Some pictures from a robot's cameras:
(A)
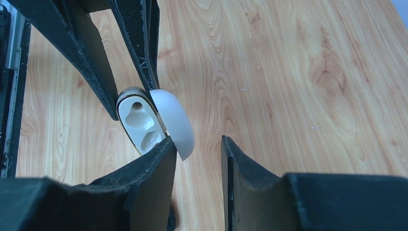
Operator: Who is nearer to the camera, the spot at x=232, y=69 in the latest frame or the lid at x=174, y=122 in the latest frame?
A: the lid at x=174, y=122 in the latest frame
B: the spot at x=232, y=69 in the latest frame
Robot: A
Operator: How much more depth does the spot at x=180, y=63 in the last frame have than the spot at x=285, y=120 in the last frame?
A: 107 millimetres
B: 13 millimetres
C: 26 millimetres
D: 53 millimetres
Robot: D
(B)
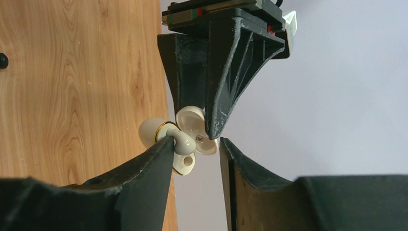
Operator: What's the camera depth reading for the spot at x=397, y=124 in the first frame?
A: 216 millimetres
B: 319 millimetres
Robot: B
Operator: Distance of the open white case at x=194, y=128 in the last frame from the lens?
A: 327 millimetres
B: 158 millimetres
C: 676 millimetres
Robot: B
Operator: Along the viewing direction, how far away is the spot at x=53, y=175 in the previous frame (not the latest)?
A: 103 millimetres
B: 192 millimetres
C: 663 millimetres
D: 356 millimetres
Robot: D
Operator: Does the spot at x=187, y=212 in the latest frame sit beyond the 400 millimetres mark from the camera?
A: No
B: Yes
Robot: B
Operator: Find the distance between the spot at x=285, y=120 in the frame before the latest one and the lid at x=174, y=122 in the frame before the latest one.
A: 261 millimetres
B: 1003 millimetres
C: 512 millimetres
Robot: A
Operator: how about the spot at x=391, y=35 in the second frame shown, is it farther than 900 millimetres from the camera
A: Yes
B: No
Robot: B
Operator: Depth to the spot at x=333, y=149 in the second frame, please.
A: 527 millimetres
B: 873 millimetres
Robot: A
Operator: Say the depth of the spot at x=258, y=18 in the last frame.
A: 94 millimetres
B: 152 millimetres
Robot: B
